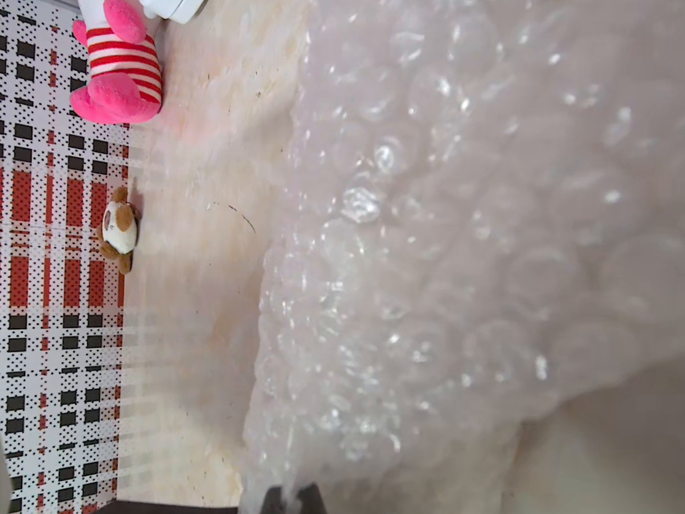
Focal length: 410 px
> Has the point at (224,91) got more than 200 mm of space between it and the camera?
yes
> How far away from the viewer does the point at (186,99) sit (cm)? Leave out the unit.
38.5
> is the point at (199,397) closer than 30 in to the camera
yes
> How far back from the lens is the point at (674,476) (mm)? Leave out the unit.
103
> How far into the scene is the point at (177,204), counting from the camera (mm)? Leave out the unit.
389
